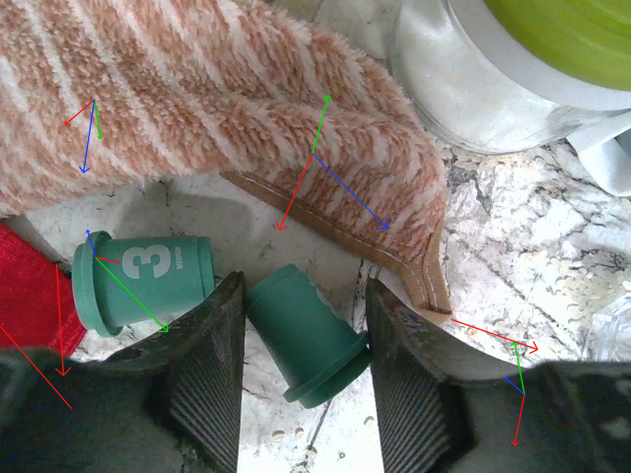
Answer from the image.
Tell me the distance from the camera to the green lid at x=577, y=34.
0.080 m
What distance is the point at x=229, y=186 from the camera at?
0.154 m
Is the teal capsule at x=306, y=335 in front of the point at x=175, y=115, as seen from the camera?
Nope
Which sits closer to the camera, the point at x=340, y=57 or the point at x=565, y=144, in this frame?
The point at x=340, y=57
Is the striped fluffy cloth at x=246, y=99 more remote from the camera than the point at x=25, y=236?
Nope
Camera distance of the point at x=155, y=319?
0.151 m
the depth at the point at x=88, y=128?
0.099 m
